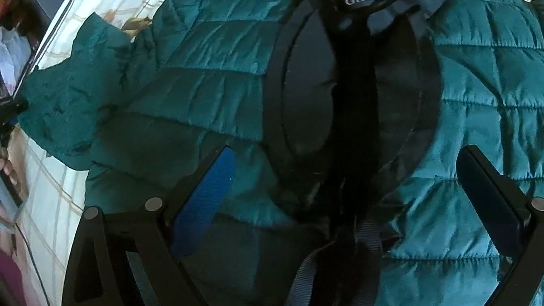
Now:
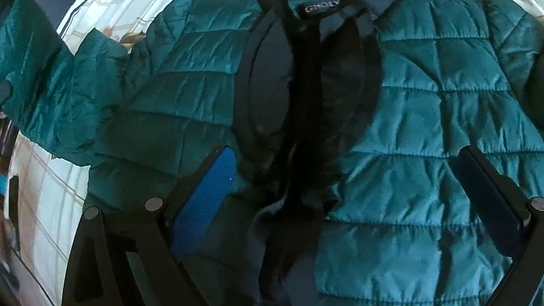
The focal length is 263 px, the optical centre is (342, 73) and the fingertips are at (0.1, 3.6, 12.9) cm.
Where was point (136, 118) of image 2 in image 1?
[140, 122]
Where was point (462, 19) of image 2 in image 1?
[519, 27]
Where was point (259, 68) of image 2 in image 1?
[294, 70]
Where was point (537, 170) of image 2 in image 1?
out of view
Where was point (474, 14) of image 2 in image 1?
[530, 22]
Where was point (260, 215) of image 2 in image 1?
[308, 259]
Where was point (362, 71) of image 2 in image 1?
[420, 79]
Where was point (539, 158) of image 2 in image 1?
out of view
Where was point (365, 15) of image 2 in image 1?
[418, 13]
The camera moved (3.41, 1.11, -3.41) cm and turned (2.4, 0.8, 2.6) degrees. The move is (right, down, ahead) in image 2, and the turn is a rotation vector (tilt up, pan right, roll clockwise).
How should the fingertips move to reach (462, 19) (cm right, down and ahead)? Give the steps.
Match in image 1: (519, 27)
Lens distortion: too large to triangulate
Depth by eye ≈ 22.1 cm
Right of the camera ≈ 11.1 cm
Down from the camera ≈ -4.9 cm
Offset = (right, down, depth) - fingertips = (11.1, -4.9, 22.1) - (0.1, 3.6, 12.9) = (11.0, -8.5, 9.2) cm
Between the fingers? no
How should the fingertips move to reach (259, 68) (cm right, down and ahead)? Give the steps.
Match in image 1: (294, 70)
Lens distortion: too large to triangulate
Depth by eye ≈ 21.4 cm
Right of the camera ≈ -7.0 cm
Down from the camera ≈ -0.4 cm
Offset = (right, down, depth) - fingertips = (-7.0, -0.4, 21.4) - (0.1, 3.6, 12.9) = (-7.1, -4.0, 8.5) cm
Between the fingers? no
